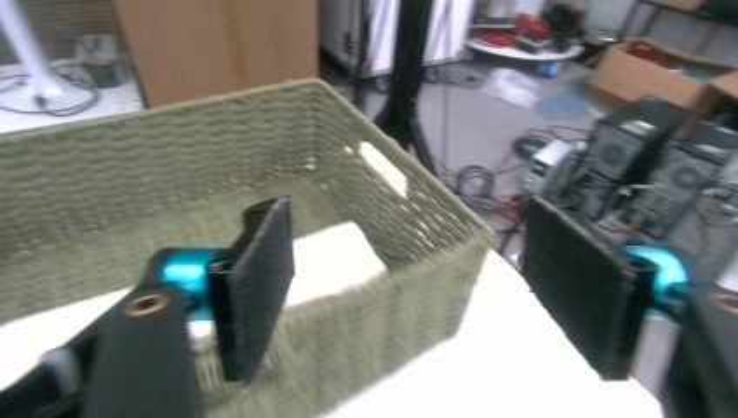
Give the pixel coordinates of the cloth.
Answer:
[336, 253]

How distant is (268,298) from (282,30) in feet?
5.808

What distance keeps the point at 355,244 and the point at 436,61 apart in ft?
6.896

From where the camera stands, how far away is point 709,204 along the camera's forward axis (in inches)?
60.89

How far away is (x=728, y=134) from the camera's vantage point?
1294 millimetres

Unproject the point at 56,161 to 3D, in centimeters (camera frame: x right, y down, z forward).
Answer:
(-25.4, -3.9, 30.6)

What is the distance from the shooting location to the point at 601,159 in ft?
4.331

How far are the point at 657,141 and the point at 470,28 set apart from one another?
156.8cm

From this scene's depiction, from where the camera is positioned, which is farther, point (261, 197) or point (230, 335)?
point (261, 197)

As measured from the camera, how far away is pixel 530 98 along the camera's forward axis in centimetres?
221.2

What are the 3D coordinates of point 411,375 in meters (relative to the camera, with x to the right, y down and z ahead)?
(0.034, 0.130, 0.293)

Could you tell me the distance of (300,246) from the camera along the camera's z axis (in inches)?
13.91

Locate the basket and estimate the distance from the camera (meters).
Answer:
(174,175), 0.371 meters

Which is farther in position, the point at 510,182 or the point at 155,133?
the point at 510,182

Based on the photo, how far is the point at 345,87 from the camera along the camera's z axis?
208.2 centimetres

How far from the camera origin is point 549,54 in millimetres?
2420

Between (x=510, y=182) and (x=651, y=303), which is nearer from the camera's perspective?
(x=651, y=303)

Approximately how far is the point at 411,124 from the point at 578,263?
1.240 meters

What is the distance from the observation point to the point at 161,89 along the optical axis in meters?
1.579
